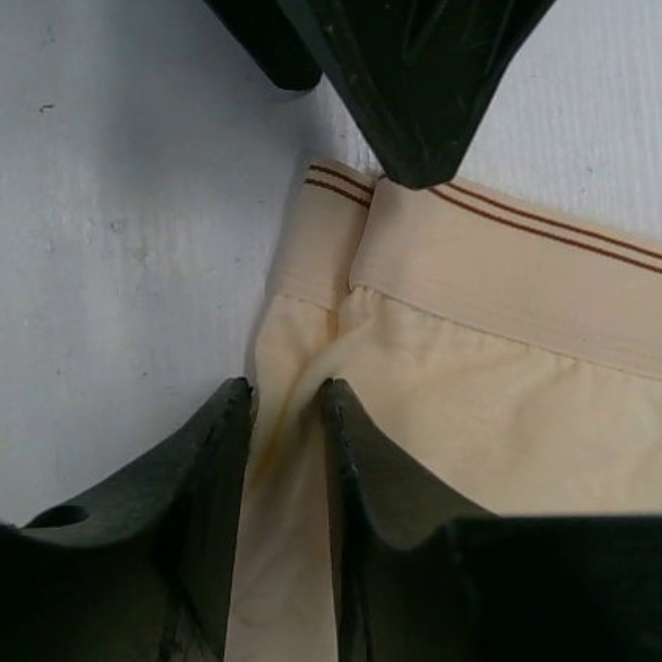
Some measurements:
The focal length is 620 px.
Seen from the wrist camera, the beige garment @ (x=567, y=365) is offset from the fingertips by 7.0 centimeters to the right.
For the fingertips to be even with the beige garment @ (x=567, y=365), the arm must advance 0.8 centimeters.
